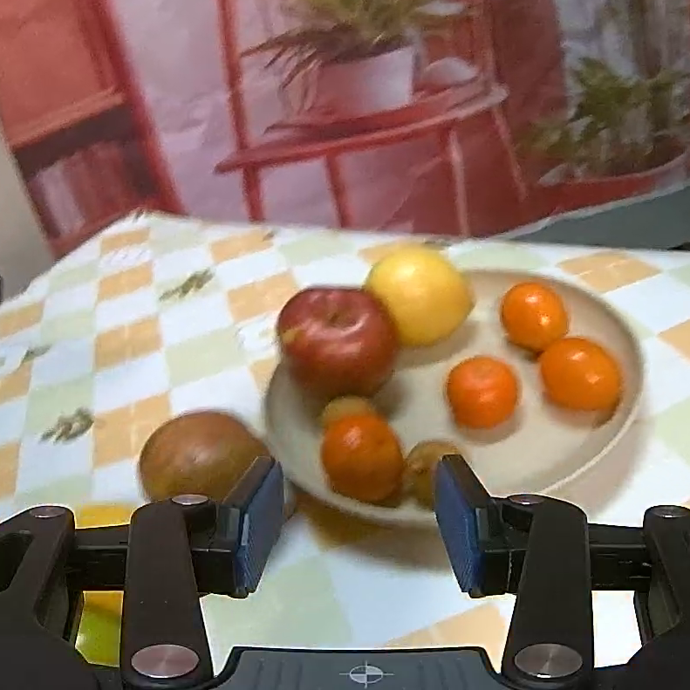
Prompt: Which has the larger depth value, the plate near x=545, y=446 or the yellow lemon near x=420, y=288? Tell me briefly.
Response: It's the yellow lemon.

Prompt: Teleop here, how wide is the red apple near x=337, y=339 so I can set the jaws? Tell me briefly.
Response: 2.3 in

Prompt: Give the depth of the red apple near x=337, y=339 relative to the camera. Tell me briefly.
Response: Approximately 12.5 in.

